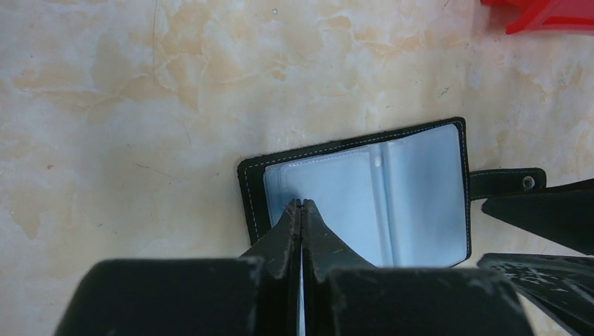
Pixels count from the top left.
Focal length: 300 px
Taking depth into account, the surface at x=83, y=40 and the surface at x=100, y=75 are 1.3cm apart.
Taking depth into account, the surface at x=228, y=111 and the surface at x=317, y=127 are 4.7cm apart.
Taking depth into account, the surface at x=448, y=233 and the surface at x=228, y=31 are 18.3cm apart.
Relative to the camera, the surface at x=424, y=31 sits at a depth of 18.3cm.
Relative to the camera, the surface at x=83, y=40 sits at a depth of 11.3cm.
The extra depth of the surface at x=317, y=127 over the surface at x=228, y=31 is 2.5cm.
From the viewpoint of this photo, the surface at x=228, y=111 is 13.9cm away.
